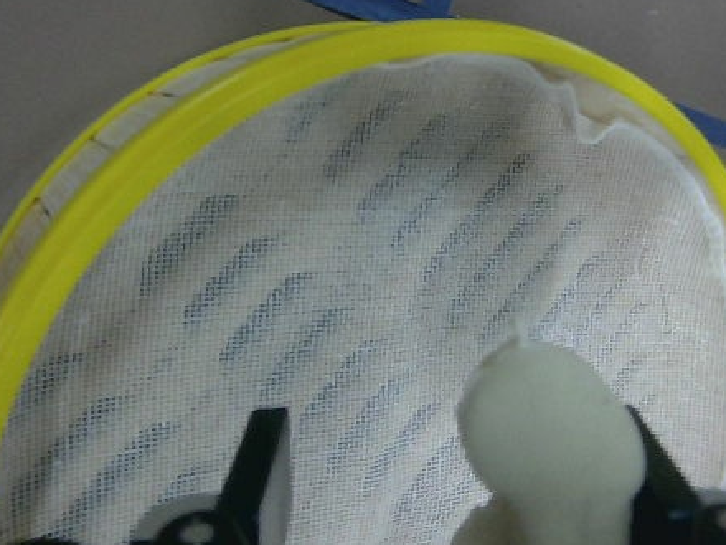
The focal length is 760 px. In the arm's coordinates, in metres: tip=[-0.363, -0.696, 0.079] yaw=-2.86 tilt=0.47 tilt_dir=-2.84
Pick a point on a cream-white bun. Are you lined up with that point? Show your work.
Cream-white bun: pixel (551, 438)
Where the gripper would land: (441, 443)
Offset right in the picture ≈ 0.007 m
Offset up in the picture ≈ 0.009 m
Picture right, in the arm's axes = (cos(yaw), sin(yaw)) = (cos(-2.86), sin(-2.86)) = (-0.961, -0.278)
Picture up, in the arm's axes = (-sin(yaw), cos(yaw)) = (0.278, -0.961)
Move = offset right * picture right + offset up * picture up = 0.007 * (-0.961, -0.278) + 0.009 * (0.278, -0.961) = (-0.004, -0.011) m
Target = tip + move = (-0.363, -0.696) + (-0.004, -0.011) = (-0.367, -0.707) m
Length of the move = sqrt((-0.004)^2 + (-0.011)^2) = 0.012 m
Lined up (within 0.02 m)? 0.012 < 0.02, so yes
